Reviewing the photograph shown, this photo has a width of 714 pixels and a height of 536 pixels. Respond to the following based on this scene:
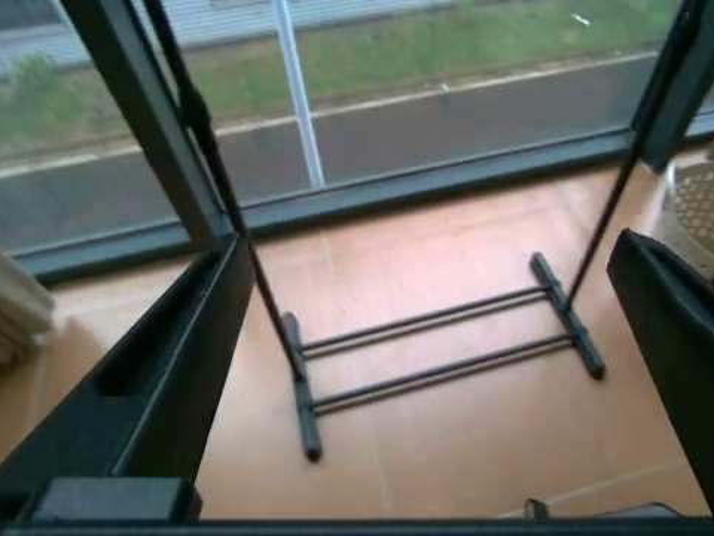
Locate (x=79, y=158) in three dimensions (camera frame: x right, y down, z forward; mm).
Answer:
(-710, -282, 1308)

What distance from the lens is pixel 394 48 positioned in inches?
48.91

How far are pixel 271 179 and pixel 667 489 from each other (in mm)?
1301

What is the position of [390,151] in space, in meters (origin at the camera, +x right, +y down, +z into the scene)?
(0.103, -0.360, 1.495)

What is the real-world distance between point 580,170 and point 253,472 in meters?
1.364

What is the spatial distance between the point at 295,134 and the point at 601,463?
1.151 meters

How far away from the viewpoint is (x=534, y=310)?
132.1 cm

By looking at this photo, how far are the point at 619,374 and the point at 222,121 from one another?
1232mm

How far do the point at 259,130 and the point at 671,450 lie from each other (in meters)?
1.323

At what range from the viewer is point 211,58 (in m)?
1.188

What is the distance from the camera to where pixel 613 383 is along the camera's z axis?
1.186 meters

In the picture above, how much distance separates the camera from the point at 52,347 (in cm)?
138.6

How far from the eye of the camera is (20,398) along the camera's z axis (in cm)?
130.3

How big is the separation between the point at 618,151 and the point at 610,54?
324 mm

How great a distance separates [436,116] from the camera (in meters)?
1.428

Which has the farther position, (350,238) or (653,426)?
(350,238)

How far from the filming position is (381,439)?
1.156 m

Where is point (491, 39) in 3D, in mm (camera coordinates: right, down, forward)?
(359, -612, 1273)

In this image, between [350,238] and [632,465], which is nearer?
[632,465]

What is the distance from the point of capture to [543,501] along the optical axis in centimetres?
104.5
